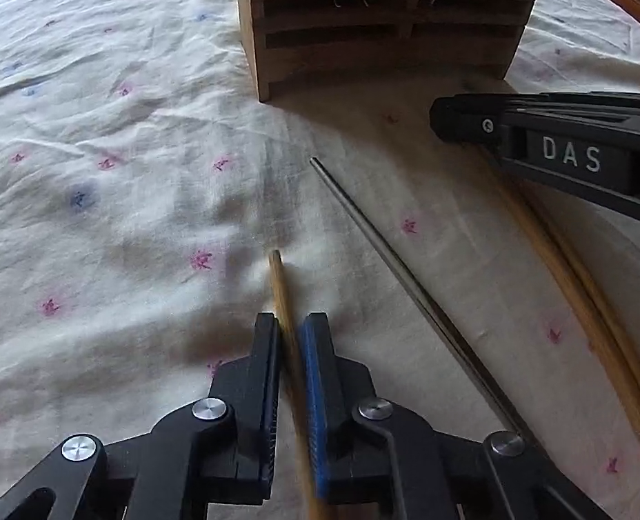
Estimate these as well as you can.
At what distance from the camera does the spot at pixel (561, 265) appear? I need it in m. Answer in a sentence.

The spot at pixel (561, 265) is at a depth of 0.145 meters.

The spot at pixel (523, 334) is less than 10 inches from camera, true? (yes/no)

yes

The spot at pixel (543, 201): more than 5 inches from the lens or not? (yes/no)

yes

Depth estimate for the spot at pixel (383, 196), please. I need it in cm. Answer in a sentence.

In camera coordinates, the spot at pixel (383, 196) has a depth of 15.7 centimeters.

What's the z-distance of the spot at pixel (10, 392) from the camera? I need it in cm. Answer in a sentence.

The depth of the spot at pixel (10, 392) is 10.7 centimeters.

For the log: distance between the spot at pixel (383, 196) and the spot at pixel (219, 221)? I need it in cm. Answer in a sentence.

The estimated distance from the spot at pixel (219, 221) to the spot at pixel (383, 196) is 6.0 centimeters.

